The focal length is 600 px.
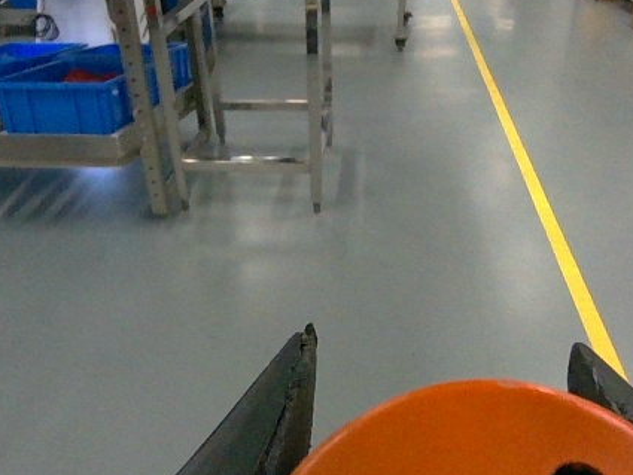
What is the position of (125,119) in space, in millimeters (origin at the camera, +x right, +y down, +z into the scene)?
(-587, -365, 1891)

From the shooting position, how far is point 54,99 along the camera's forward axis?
177.3cm

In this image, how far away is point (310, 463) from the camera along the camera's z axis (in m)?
0.065

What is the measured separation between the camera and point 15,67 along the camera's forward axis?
2.107 m

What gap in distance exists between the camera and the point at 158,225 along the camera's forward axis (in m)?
2.064

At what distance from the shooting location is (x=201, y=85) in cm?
242.6

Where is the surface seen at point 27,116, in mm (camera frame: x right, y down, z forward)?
(-840, -354, 1803)

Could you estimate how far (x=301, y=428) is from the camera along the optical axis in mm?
87

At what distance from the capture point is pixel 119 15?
167.9cm

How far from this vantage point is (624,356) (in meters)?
1.455

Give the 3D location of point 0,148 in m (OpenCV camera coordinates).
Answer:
(-0.921, -0.263, 1.816)

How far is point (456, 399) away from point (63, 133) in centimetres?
193.4

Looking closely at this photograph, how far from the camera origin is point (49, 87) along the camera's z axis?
69.12 inches
